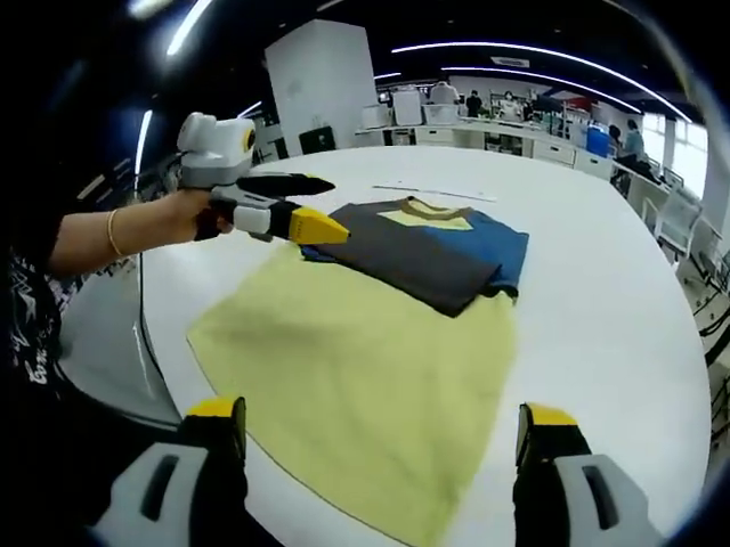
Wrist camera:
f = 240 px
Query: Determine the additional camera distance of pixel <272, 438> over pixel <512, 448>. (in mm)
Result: Depth-wise, pixel <272, 438> exceeds pixel <512, 448> by 31 mm.
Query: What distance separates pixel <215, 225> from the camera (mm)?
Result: In this image, the depth of pixel <215, 225> is roughly 206 mm.
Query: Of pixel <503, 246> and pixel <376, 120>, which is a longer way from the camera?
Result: Of pixel <503, 246> and pixel <376, 120>, the one farther from the camera is pixel <376, 120>.
